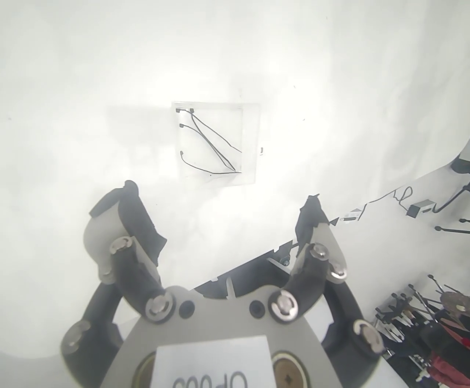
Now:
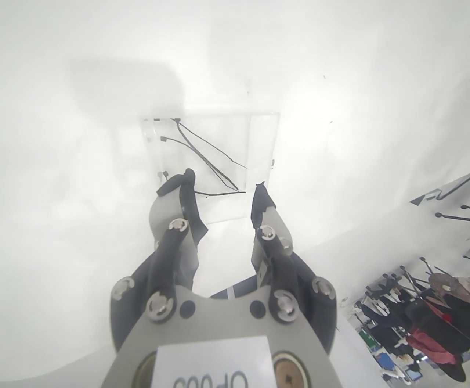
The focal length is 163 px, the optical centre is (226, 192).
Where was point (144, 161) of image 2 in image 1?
[166, 141]
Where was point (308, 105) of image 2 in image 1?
[284, 105]
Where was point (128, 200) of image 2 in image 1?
[151, 173]
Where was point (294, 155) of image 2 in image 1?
[278, 144]
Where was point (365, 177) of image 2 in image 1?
[340, 166]
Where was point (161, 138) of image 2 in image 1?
[180, 125]
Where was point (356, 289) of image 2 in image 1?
[365, 311]
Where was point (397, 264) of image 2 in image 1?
[405, 282]
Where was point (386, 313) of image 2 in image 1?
[401, 339]
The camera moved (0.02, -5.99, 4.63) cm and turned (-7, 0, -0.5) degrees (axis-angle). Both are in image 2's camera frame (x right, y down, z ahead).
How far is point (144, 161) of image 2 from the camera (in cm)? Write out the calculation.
In image 1: (166, 141)
Lens distortion: small
Without the rotation = (166, 141) rotated by (7, 0, 0.5) degrees = (164, 118)
Disparity in y = 118 - 161 = -43 px
Pixels from centre = 118 - 192 = -74 px
Depth = (focal length * move down - pixels from centre * move ahead) / disparity = (163 * (-5.99) - (-74) * 4.63) / (-43) = (-976.37 - (-342.62)) / (-43) = -633.75 / (-43) = 14.7 cm
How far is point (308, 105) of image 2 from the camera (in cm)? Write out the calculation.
In image 1: (284, 105)
Lens distortion: small
Without the rotation = (284, 105) rotated by (7, 0, 0.5) degrees = (289, 78)
Disparity in y = 78 - 105 = -27 px
Pixels from centre = 78 - 192 = -114 px
Depth = (focal length * move down - pixels from centre * move ahead) / disparity = (163 * (-5.99) - (-114) * 4.63) / (-27) = (-976.37 - (-527.82)) / (-27) = -448.55 / (-27) = 16.6 cm
